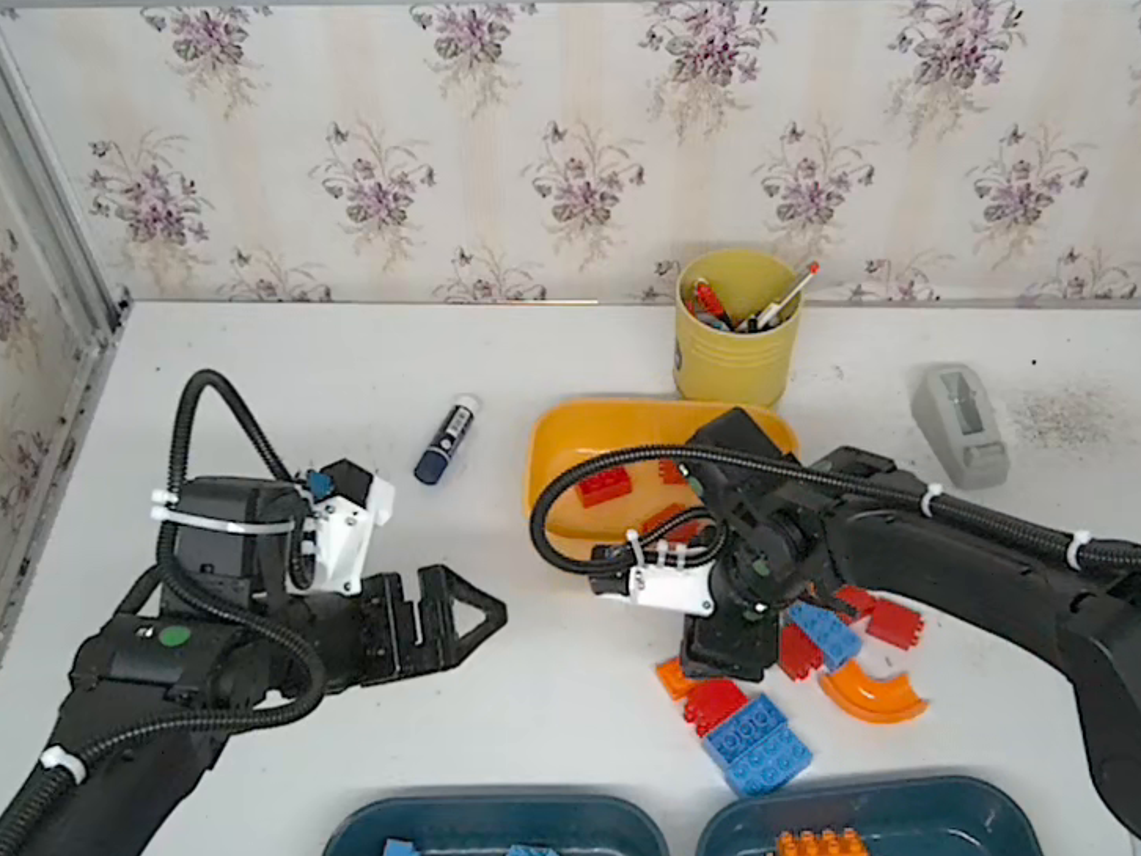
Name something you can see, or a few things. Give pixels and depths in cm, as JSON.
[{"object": "yellow pen cup", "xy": [739, 311], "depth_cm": 110.1}, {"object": "grey stapler", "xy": [950, 399], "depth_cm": 111.7}, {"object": "blue glue stick", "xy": [447, 435], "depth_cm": 109.9}]
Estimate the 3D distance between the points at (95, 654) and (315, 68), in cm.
65.9
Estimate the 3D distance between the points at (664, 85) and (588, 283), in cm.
24.1
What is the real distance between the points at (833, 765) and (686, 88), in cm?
62.9
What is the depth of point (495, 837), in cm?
85.5
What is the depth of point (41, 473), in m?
1.144
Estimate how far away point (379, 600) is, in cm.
71.3
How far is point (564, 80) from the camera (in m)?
1.094
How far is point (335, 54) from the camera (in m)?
1.059
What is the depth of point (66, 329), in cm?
121.7
